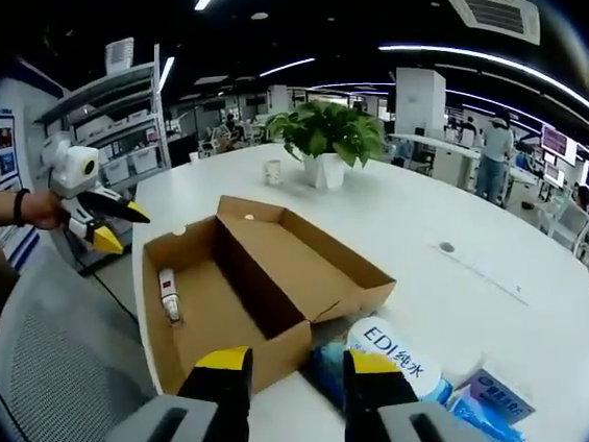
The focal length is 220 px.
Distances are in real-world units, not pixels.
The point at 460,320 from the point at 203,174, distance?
approximately 1155 mm
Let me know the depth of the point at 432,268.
approximately 359 mm
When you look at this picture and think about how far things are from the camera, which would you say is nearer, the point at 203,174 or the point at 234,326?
the point at 234,326
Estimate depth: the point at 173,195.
approximately 807 mm
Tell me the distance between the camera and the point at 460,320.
approximately 245 mm
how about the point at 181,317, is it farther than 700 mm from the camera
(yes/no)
no
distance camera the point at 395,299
approximately 303 mm
